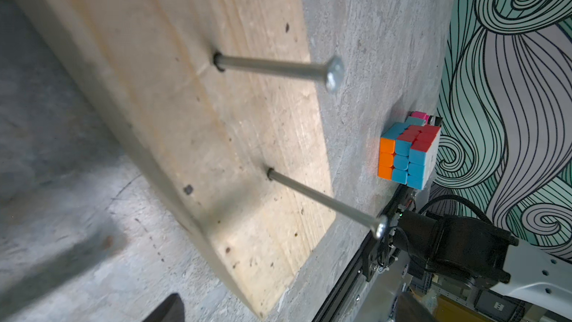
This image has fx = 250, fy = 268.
- What three-part shift, in the hand's frame, reaches the plank at column 134, row 8?
A: left 0.04 meters; down 0.09 meters; forward 0.01 meters
B: right 0.04 meters; down 0.09 meters; forward 0.01 meters
C: left 0.04 meters; up 0.09 meters; forward 0.01 meters
D: right 0.04 meters; up 0.09 meters; forward 0.01 meters
- C: left 0.04 meters; up 0.09 meters; forward 0.01 meters
- Give the along-axis distance from the fingertip plane to the block at column 401, row 162.
A: 0.12 meters
B: 0.35 meters
C: 0.20 meters
D: 0.07 meters
- C: 0.20 meters
- lateral delta fingertips to the block at column 401, row 162
A: right 0.14 meters
B: left 0.14 meters
- A: right 0.14 meters
- how far to the nail at column 328, row 72 from gripper tips in each direction
A: right 0.01 meters; down 0.08 meters; back 0.01 meters
B: right 0.01 meters; up 0.08 meters; back 0.01 meters
- B: right 0.01 meters; up 0.08 meters; back 0.01 meters
